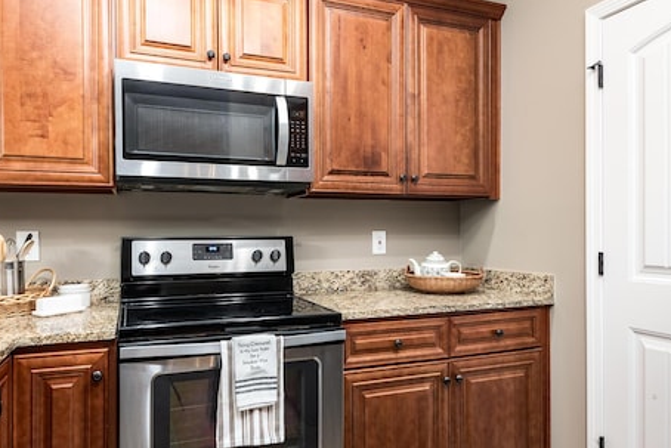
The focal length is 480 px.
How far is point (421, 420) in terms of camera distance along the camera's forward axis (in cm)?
191

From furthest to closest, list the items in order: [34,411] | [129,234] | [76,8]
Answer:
[129,234]
[76,8]
[34,411]

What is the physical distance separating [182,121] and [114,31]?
0.41 meters

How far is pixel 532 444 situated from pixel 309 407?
112cm

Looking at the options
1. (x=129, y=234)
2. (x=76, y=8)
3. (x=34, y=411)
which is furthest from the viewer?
(x=129, y=234)

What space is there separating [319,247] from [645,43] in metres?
1.57

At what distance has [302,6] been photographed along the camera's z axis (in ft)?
6.74

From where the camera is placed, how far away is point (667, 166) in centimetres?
175

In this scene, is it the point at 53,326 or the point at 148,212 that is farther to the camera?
the point at 148,212

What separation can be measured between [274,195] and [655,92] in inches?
62.4

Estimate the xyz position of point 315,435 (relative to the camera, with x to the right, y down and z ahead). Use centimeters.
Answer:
(-7, 76, 168)

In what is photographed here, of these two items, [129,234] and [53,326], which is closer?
[53,326]

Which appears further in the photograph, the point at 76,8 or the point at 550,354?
the point at 550,354

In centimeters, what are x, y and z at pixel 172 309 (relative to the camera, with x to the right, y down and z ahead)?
(-64, 34, 183)

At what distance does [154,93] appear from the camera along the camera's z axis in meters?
1.75

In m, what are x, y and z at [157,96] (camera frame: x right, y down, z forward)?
(-0.66, -0.47, 1.76)

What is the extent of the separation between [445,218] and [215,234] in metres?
1.30

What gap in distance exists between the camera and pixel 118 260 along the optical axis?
6.77ft

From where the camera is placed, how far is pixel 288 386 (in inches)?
64.8

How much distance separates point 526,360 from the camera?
84.0 inches

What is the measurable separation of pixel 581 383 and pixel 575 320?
27cm

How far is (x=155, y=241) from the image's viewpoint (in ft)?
6.52

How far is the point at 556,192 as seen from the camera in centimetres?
217
